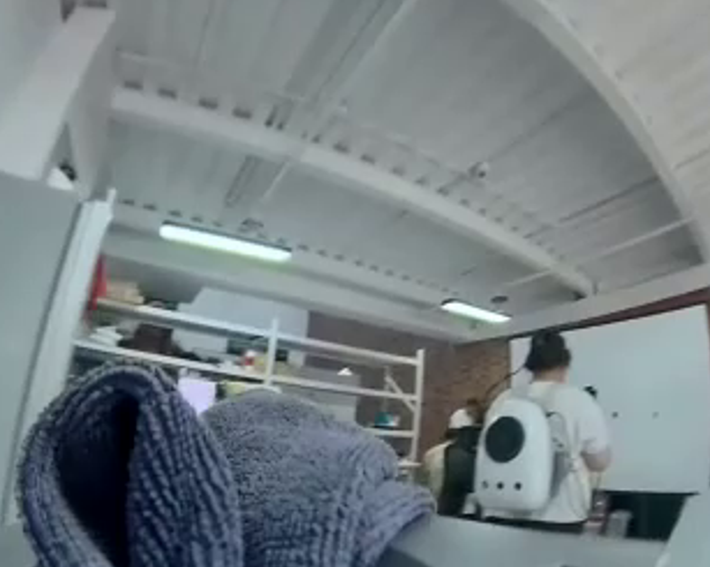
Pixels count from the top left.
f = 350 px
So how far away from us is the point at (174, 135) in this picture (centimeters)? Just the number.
223.2
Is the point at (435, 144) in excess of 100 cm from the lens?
Yep
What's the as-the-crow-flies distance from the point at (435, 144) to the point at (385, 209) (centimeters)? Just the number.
89.8
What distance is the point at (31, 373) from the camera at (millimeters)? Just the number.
387
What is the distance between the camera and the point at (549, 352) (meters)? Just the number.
1.630
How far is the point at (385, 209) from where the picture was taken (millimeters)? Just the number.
3332
